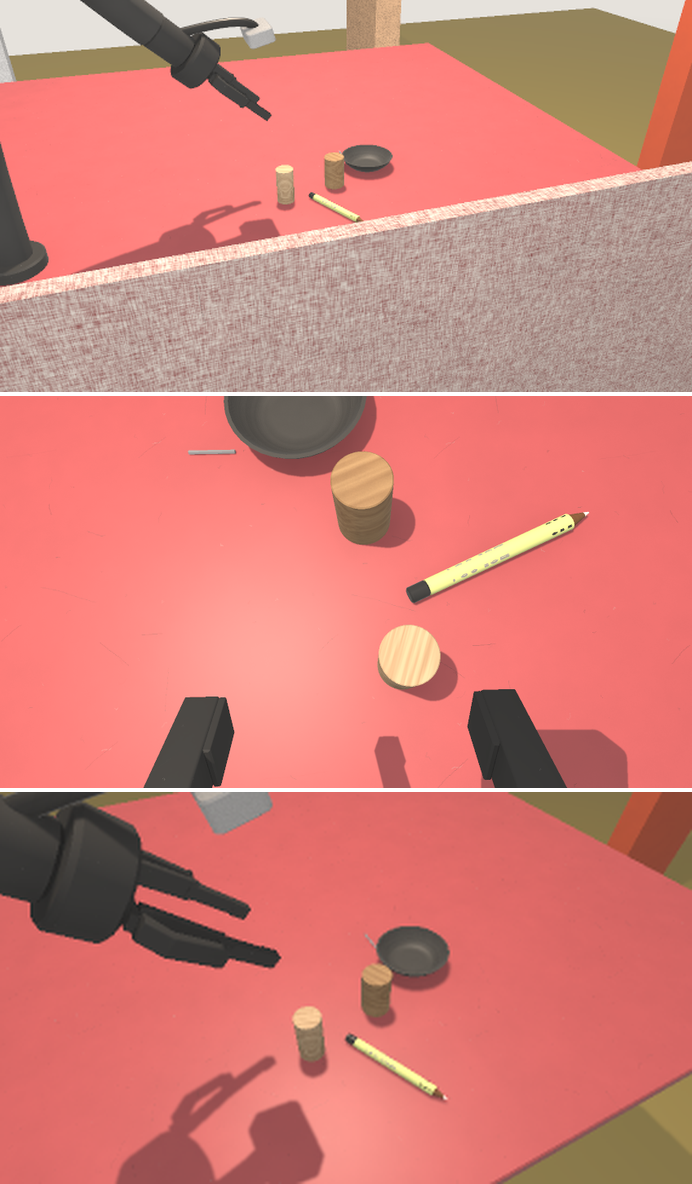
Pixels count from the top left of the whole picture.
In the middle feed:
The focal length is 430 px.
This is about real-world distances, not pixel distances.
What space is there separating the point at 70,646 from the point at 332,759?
19.5 centimetres

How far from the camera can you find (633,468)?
1.004 ft

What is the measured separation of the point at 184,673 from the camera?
0.29m

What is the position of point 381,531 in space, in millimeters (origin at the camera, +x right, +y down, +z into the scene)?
(23, -40, 291)

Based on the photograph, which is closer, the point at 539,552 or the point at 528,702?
the point at 528,702

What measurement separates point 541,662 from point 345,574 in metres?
0.14

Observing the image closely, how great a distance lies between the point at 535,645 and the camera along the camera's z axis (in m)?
0.28

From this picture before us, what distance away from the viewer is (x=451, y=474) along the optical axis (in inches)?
12.33

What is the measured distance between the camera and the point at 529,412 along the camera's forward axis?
1.056ft

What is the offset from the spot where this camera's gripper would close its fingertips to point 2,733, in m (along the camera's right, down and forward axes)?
(-0.229, 0.063, 0.177)

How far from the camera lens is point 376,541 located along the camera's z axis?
304mm

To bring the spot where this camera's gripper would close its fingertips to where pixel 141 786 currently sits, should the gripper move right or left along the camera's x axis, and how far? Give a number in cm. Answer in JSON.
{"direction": "left", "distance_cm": 13.1}

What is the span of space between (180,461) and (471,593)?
23.6 cm

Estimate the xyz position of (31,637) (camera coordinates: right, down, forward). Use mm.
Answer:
(-220, 32, 302)

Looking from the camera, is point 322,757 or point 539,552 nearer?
point 322,757

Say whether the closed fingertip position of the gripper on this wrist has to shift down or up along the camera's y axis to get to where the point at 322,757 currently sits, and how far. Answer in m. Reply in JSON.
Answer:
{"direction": "down", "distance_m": 0.073}

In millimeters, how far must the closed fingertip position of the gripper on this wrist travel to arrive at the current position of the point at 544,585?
225

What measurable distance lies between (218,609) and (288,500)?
0.09 meters

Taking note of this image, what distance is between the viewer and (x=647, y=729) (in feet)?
0.87

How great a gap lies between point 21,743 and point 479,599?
31.8 cm

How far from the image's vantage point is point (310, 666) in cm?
28.6

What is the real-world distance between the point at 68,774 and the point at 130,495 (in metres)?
0.20

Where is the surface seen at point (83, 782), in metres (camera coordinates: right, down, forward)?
(-0.168, 0.122, 0.277)

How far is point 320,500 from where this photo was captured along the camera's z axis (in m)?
0.31

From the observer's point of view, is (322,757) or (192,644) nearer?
(322,757)
